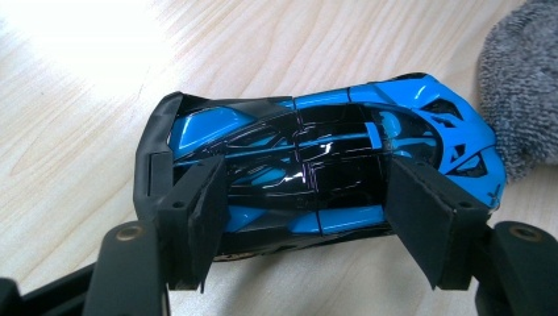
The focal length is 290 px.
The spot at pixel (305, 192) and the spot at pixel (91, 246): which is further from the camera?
the spot at pixel (91, 246)
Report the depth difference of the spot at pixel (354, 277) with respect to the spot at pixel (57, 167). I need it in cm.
about -2.6 centimetres
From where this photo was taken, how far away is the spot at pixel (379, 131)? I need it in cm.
about 11.5 centimetres
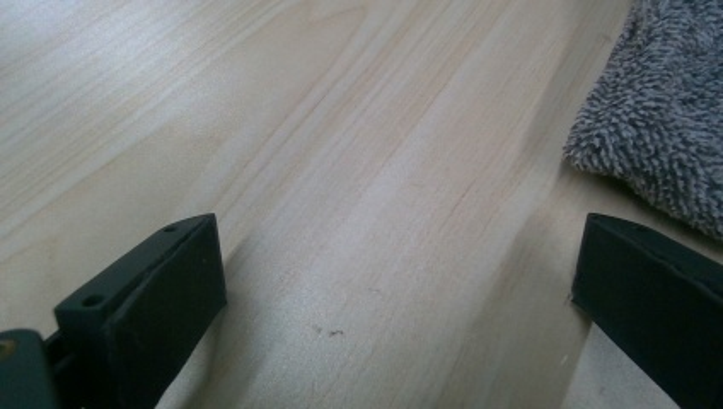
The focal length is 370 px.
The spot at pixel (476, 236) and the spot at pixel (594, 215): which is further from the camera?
the spot at pixel (476, 236)
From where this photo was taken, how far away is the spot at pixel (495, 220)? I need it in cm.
about 11.0 centimetres
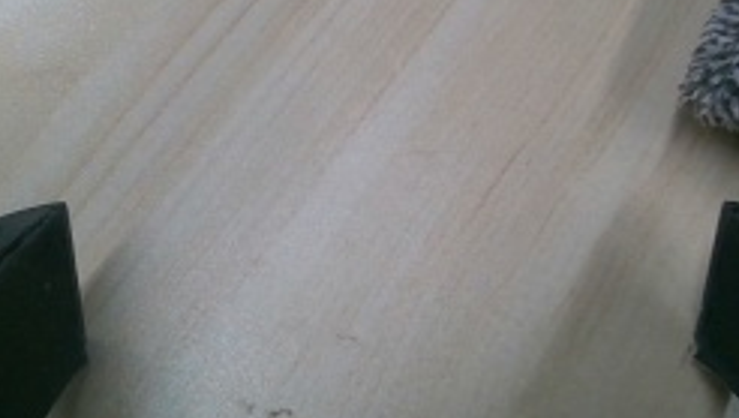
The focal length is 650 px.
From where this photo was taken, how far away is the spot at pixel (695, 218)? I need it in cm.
about 11.4 centimetres
